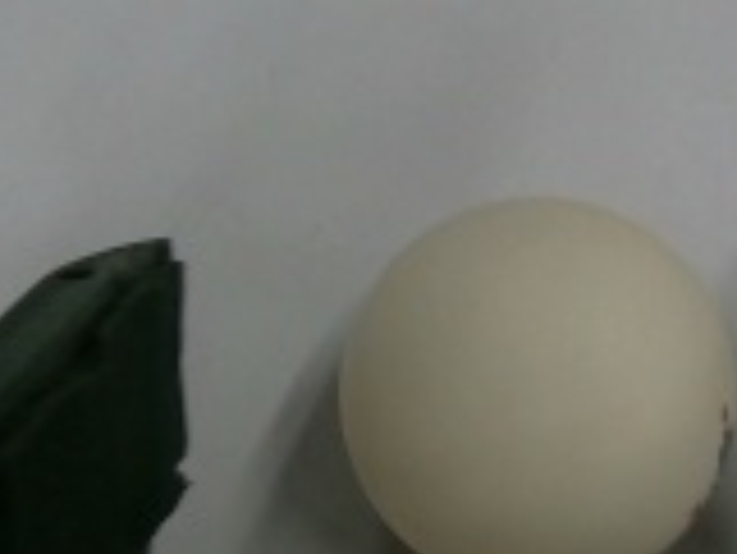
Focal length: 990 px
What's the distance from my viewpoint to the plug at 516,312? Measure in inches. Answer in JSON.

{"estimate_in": null}

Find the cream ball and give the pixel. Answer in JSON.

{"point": [537, 396]}

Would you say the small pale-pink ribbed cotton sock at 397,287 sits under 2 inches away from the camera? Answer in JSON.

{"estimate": null}

